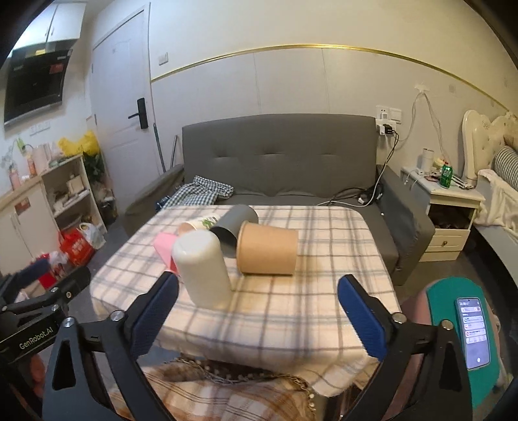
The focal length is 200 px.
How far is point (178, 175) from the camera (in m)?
1.201
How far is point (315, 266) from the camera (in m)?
0.330
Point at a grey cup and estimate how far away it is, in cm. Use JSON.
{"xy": [236, 220], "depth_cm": 36.7}
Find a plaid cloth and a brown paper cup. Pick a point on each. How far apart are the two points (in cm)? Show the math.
Plaid cloth: pixel (195, 192), depth ≈ 106.3 cm
Brown paper cup: pixel (267, 250), depth ≈ 28.5 cm
Offset in the image plane ≈ 41.2 cm
Depth offset = 106.3 − 28.5 = 77.8 cm
Distance = √(offset in the image plane² + depth offset²) = √(41.2² + 77.8²) = 88.0 cm
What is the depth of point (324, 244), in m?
0.382
